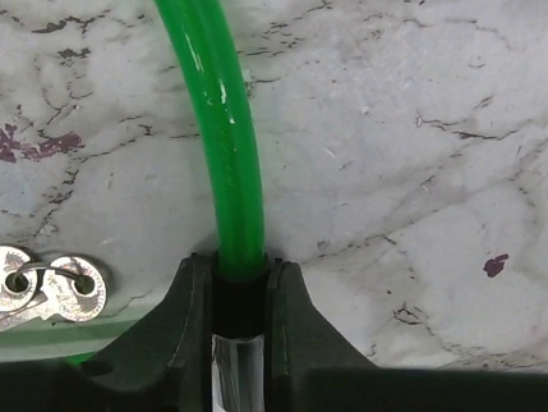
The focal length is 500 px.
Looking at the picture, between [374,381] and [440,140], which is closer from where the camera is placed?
[374,381]

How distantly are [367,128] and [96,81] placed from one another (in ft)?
0.226

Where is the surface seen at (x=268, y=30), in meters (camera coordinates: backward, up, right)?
(-0.116, 0.041, -0.001)

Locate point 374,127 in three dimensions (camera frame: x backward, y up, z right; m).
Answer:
(-0.133, 0.021, 0.027)

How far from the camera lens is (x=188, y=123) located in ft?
0.415

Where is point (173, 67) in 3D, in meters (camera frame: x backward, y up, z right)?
(-0.118, 0.033, -0.024)

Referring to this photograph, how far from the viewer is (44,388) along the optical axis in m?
0.041

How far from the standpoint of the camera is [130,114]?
0.405 ft

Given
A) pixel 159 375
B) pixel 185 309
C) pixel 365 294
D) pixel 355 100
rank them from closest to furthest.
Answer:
1. pixel 159 375
2. pixel 185 309
3. pixel 355 100
4. pixel 365 294

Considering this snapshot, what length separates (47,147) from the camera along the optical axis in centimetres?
12.5

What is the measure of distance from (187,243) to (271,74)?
0.055m

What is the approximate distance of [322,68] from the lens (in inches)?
4.84

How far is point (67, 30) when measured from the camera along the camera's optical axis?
0.364ft

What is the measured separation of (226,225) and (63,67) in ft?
0.175

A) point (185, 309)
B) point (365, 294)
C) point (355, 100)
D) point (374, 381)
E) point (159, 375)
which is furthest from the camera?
point (365, 294)

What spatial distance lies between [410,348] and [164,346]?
4.78 inches

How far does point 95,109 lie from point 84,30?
0.019 metres

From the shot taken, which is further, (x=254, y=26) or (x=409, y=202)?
(x=409, y=202)

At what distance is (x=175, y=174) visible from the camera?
13.4 centimetres

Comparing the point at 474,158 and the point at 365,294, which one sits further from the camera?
the point at 365,294

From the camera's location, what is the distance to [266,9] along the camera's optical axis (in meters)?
0.114

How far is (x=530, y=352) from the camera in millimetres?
195

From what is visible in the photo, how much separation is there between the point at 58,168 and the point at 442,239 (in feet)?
0.375
